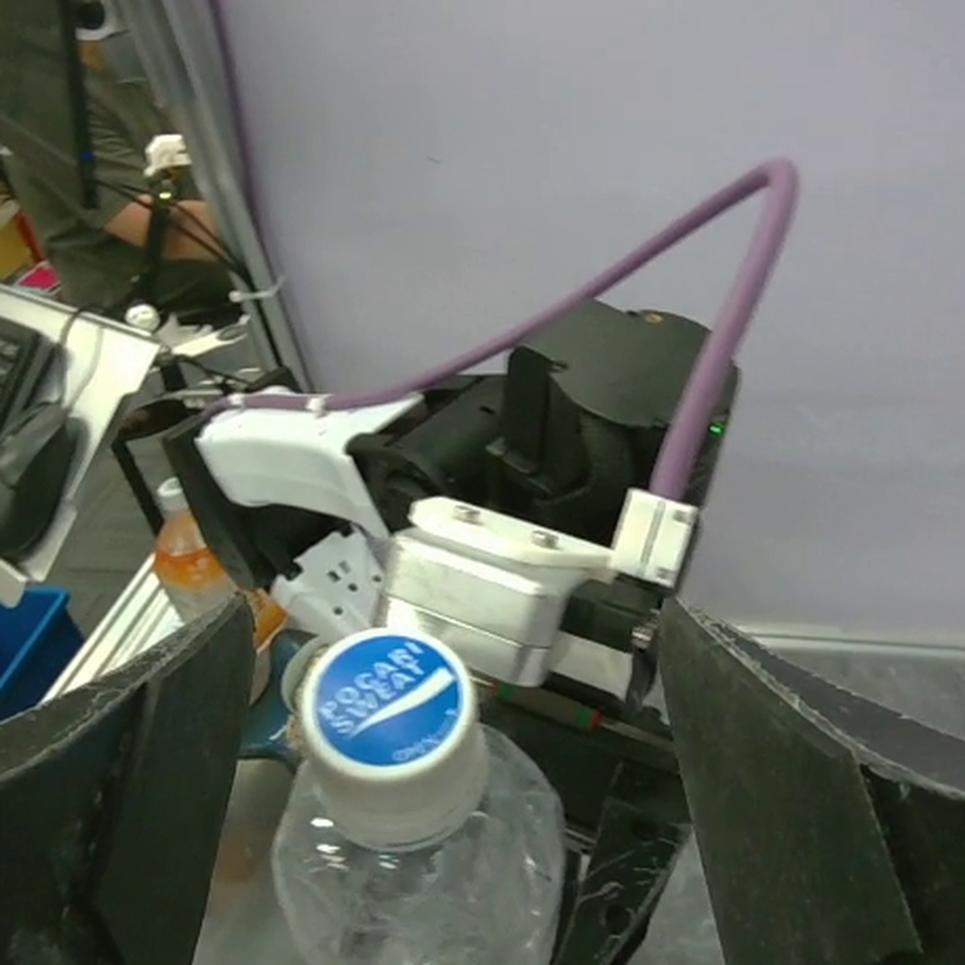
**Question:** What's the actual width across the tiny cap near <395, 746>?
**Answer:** 27 millimeters

